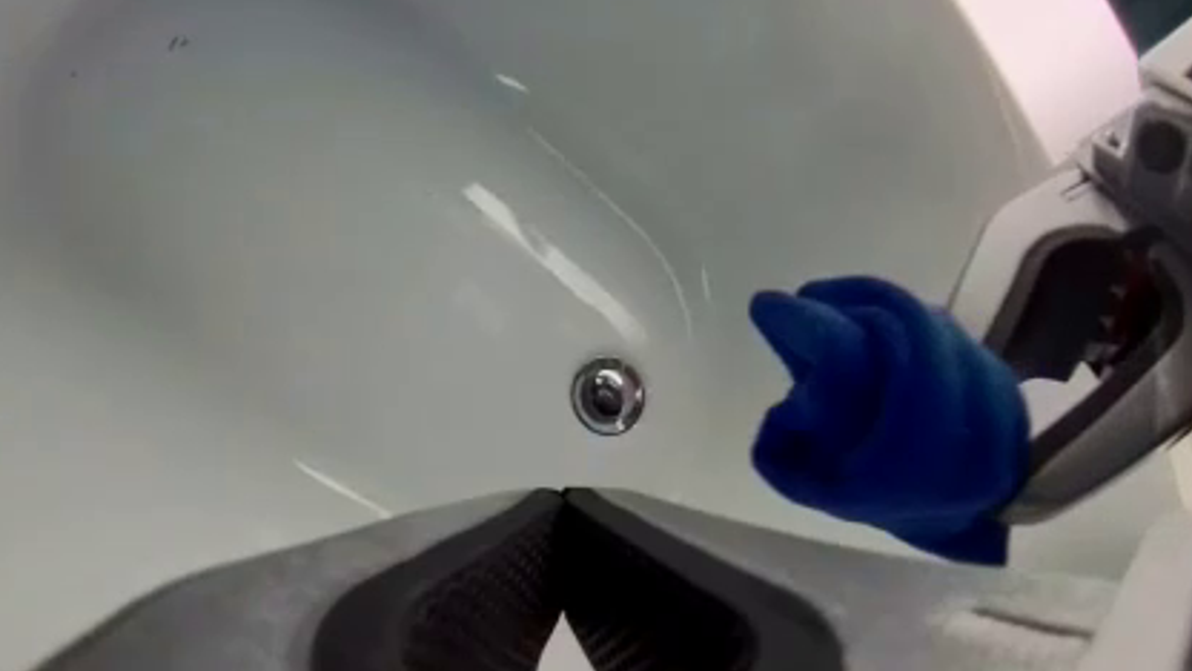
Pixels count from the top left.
The drain at (608, 397) has a width of 6.5 cm.
